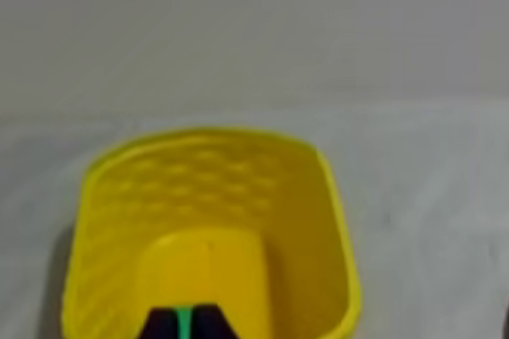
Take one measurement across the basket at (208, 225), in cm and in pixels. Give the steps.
True span: about 19.9 cm
Opposite edges: (73, 242), (356, 269)
Apparent span = sqrt((356 - 73)^2 + (269 - 242)^2) = 284 px
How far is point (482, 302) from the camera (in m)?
0.47
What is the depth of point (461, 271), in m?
0.50
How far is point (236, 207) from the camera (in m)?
0.55
